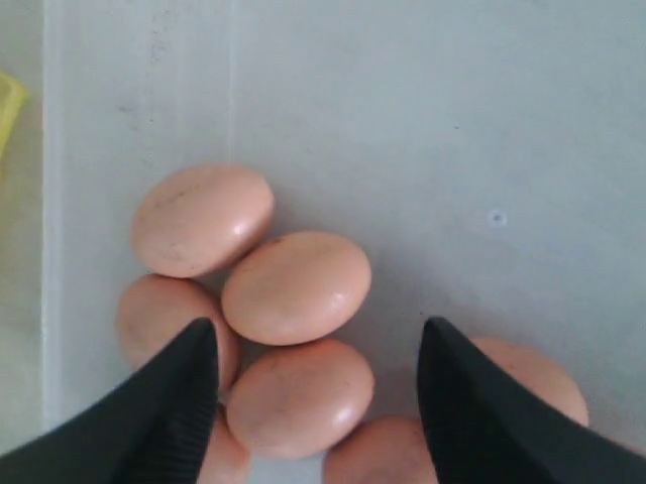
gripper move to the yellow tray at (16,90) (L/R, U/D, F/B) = Left 13 cm, up 5 cm and forward 12 cm
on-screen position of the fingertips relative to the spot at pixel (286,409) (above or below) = Above
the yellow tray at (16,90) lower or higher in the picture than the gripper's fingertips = Higher
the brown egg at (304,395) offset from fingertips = Left 0 cm, down 4 cm and forward 3 cm
